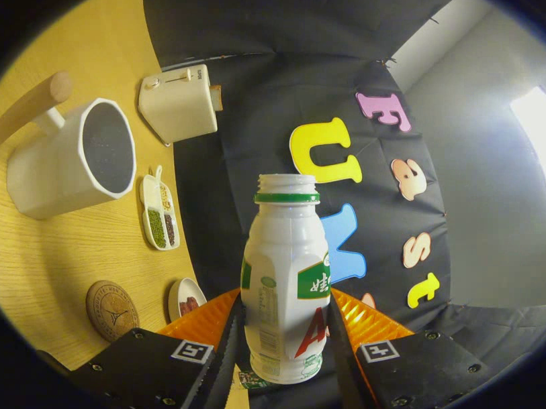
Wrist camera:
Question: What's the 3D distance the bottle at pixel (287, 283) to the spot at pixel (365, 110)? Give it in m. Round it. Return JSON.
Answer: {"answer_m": 1.29}

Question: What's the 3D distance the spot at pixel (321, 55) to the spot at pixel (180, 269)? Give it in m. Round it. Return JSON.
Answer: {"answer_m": 1.62}

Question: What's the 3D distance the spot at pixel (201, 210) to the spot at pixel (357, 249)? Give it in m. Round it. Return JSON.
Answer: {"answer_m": 0.67}

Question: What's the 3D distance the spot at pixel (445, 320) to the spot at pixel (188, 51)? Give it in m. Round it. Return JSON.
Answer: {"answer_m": 2.23}

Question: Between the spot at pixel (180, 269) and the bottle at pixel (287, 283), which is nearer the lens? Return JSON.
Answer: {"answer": "bottle at pixel (287, 283)"}

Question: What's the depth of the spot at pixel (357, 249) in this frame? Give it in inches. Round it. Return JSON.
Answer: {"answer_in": 35}

